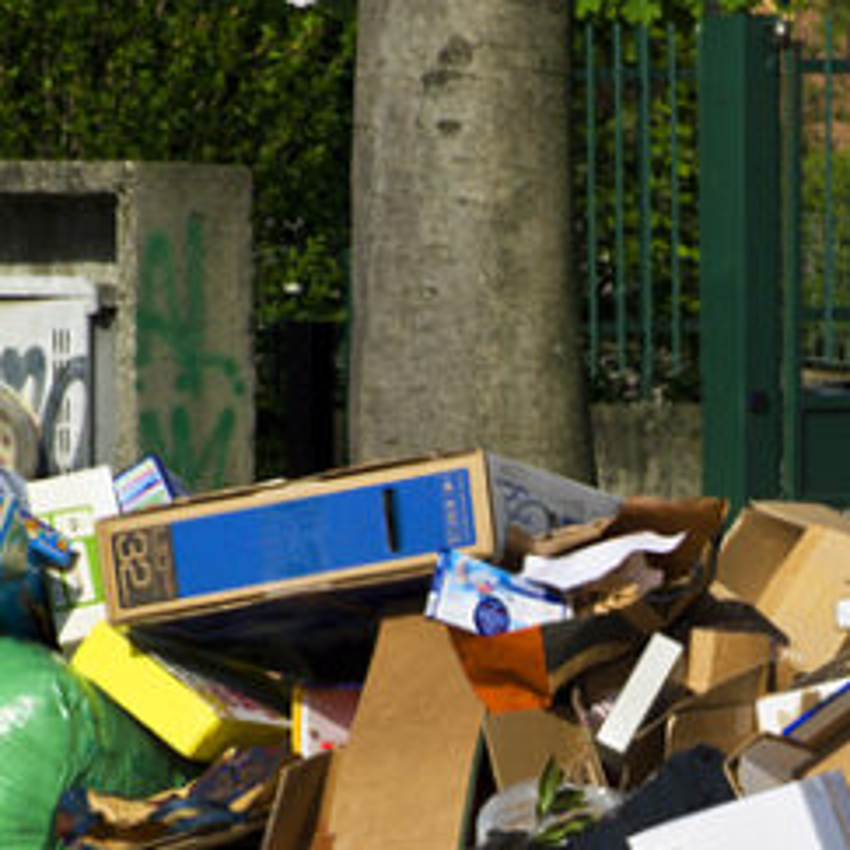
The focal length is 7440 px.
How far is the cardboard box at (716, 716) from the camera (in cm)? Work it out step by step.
Opposite edges: (663, 731), (766, 688)
Real span ≈ 25.0 cm
Span in the image = √((766 - 663)² + (731 - 688)²) = 112 px
Depth = focal length × real span / span in the image = 7440 × 25.0 / 112 = 1660.7 cm
